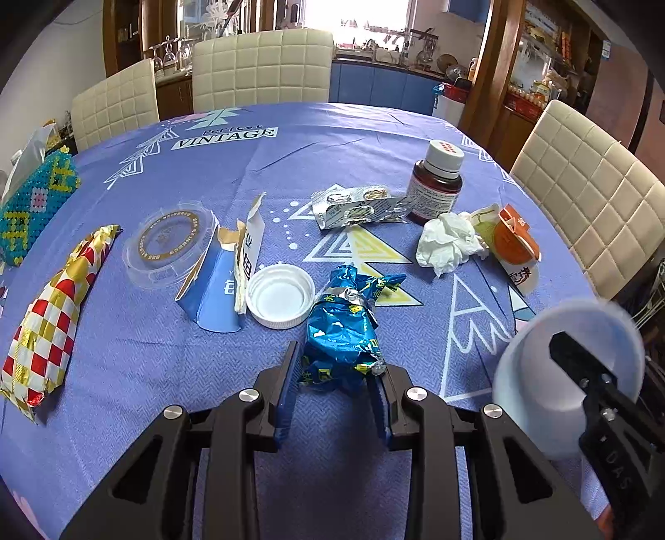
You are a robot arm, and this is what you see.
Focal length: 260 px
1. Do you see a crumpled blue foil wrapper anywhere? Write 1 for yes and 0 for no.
1
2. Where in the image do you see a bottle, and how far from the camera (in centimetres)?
<437, 183>, 18 centimetres
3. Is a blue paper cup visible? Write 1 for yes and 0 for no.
0
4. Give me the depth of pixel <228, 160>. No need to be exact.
26 centimetres
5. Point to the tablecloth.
<291, 166>
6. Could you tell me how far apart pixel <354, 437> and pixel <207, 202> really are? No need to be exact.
22 centimetres
